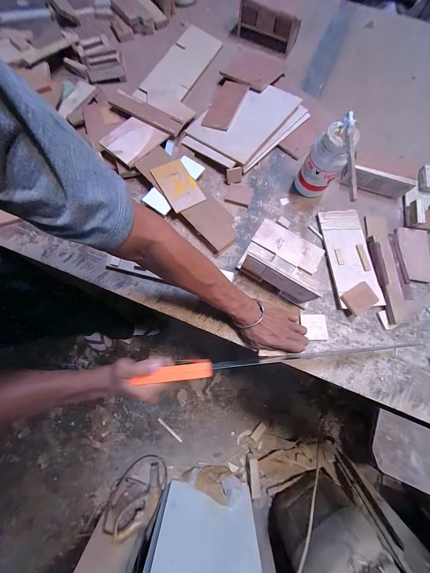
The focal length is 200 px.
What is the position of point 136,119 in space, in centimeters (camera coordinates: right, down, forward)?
(-19.7, -42.0, 49.3)

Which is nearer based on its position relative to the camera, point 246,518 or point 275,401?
point 246,518

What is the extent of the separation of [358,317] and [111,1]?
3.972ft

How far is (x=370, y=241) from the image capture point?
0.446 metres

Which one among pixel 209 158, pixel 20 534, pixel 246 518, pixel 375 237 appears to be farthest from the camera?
pixel 20 534

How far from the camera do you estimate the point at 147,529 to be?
0.835m

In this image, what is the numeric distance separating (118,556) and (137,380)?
1065mm

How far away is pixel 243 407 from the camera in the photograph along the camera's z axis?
3.459ft

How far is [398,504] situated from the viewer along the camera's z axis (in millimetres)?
852

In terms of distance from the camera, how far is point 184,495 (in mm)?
913

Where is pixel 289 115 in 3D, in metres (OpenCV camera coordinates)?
(0.192, -0.442, 0.507)

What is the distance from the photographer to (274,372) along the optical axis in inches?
43.43

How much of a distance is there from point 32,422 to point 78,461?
1.029 ft

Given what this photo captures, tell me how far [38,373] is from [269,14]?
104.2cm

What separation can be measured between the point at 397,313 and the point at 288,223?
0.301 metres

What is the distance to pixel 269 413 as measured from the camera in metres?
1.055

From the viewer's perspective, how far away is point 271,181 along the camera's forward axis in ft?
1.623

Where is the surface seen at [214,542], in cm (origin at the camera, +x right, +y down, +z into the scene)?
(-0.1, 99.5, 76.2)

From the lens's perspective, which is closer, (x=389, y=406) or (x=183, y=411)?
(x=389, y=406)

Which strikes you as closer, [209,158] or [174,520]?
[209,158]

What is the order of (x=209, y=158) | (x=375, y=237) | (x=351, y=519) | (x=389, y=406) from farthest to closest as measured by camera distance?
(x=351, y=519), (x=209, y=158), (x=375, y=237), (x=389, y=406)

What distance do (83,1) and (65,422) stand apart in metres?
1.751

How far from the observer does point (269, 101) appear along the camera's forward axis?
1.681 feet
